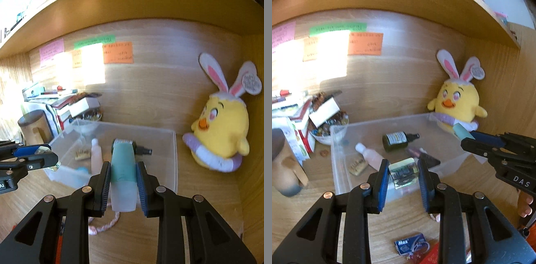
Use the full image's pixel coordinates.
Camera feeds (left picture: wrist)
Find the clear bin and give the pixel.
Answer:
(174, 158)

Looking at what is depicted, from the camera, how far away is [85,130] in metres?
0.335

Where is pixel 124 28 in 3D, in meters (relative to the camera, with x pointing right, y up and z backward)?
(-0.013, 0.279, -0.254)

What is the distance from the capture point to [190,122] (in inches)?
14.01

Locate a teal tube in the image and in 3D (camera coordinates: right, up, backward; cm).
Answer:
[123,166], at (-0.7, -3.1, -11.0)

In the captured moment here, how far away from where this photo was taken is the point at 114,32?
0.872ft

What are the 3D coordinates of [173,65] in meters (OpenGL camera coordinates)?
(0.112, 0.174, -0.285)

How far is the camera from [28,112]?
30.8 cm

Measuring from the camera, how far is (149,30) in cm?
24.6

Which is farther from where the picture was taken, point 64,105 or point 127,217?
point 64,105

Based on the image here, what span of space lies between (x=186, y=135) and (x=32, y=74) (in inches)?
25.33

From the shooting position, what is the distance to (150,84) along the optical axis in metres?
0.333

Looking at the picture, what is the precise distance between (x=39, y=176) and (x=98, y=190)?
0.278 metres

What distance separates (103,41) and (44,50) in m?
0.266

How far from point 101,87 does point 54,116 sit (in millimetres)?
174

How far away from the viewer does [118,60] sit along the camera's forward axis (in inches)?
12.39

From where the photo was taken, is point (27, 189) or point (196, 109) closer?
point (27, 189)

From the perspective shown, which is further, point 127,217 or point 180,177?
point 180,177

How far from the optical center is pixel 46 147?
0.490 ft
